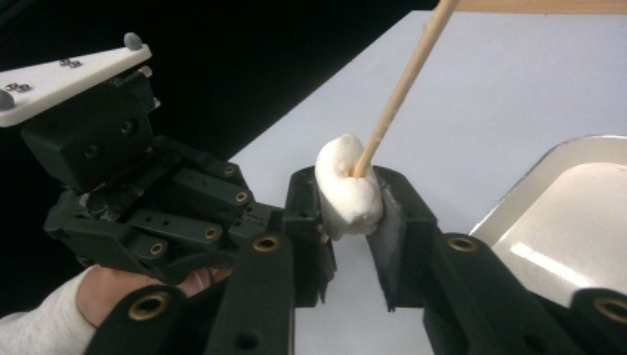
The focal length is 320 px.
required jaw opening for the white marshmallow at (351, 201) (inches): 0.6
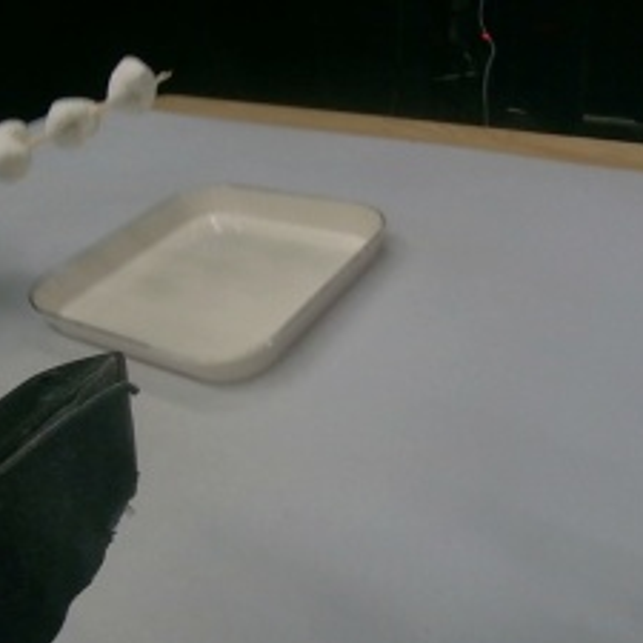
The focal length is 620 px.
required jaw opening for the marshmallow at (75, 112) (inches): 0.9
